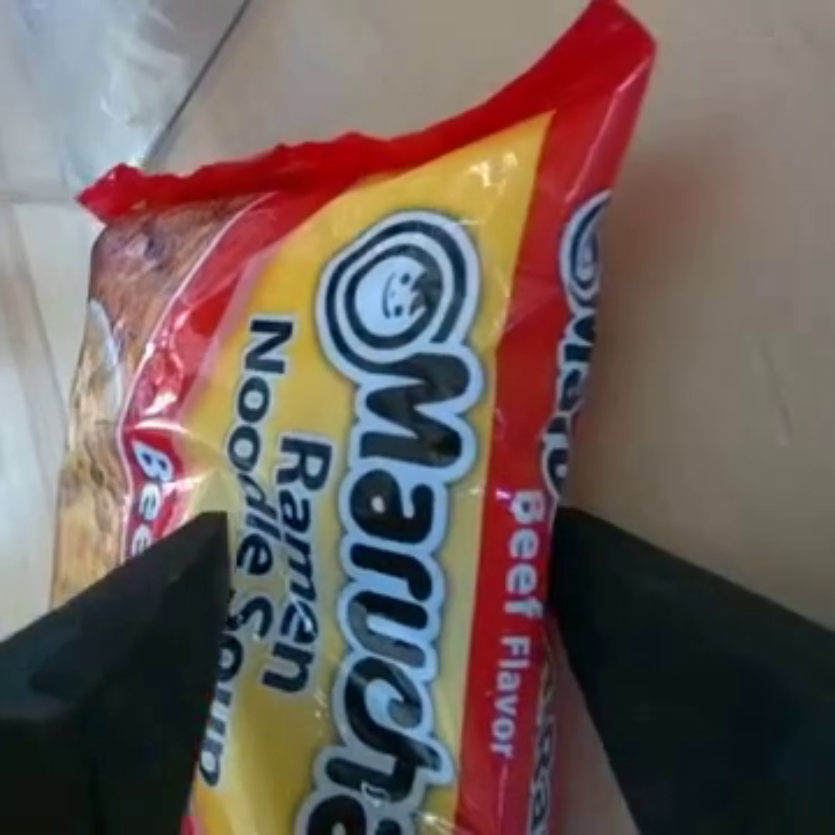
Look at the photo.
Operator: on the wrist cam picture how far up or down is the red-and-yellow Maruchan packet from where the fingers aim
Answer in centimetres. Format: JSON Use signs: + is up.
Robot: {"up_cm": 2.9}
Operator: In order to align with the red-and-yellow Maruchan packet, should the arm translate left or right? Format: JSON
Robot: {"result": "left"}
